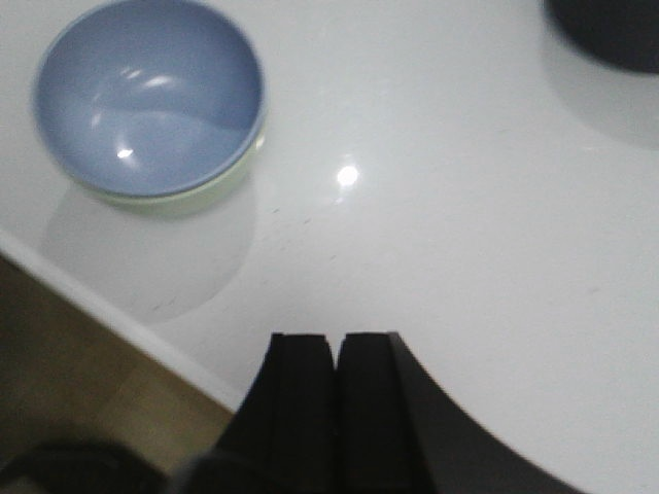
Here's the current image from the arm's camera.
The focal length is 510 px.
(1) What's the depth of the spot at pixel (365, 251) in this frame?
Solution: 34.6 cm.
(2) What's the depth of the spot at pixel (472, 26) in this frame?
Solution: 44.9 cm.
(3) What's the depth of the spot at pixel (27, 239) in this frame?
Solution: 33.8 cm.
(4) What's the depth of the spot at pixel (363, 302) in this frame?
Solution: 33.0 cm.
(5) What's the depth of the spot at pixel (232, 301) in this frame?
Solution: 32.5 cm.
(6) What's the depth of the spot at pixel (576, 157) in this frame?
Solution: 39.1 cm.
